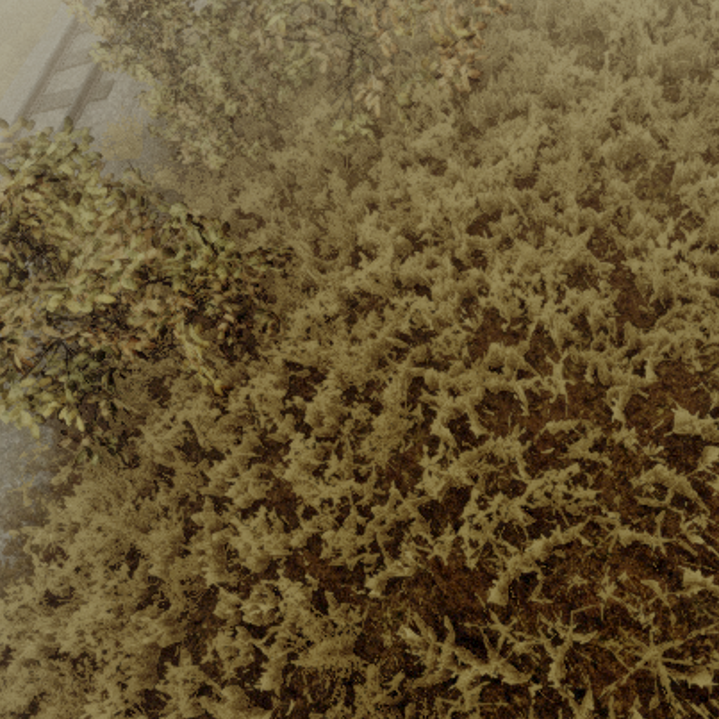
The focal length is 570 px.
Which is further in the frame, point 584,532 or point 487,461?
point 487,461

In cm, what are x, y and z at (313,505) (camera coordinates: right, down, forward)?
(-45, 133, 550)

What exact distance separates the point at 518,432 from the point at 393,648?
6.83ft

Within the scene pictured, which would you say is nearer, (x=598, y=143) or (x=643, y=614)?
(x=643, y=614)

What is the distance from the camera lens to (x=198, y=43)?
6533 millimetres

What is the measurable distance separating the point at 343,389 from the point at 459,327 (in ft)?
4.37

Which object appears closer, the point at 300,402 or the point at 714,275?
the point at 714,275

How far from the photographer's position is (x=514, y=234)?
236 inches

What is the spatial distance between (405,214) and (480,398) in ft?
6.88

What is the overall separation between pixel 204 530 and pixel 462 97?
587 centimetres

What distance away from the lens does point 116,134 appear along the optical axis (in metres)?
7.75

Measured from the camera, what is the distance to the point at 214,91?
6.50 meters

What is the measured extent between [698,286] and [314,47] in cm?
464

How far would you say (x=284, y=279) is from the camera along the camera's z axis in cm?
653

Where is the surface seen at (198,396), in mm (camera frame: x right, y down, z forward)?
(-1811, 388, 6375)

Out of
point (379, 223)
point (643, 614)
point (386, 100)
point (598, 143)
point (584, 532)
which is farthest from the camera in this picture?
point (386, 100)

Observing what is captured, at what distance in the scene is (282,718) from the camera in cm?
522

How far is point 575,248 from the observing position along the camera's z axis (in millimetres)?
5407

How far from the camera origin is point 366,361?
19.3ft

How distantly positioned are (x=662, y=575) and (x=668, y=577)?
0.14ft

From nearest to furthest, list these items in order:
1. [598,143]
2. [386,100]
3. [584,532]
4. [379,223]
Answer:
[584,532], [598,143], [379,223], [386,100]

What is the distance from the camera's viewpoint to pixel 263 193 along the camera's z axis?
7.34 meters

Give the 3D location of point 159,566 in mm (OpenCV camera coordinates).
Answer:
(-2015, 2029, 5873)
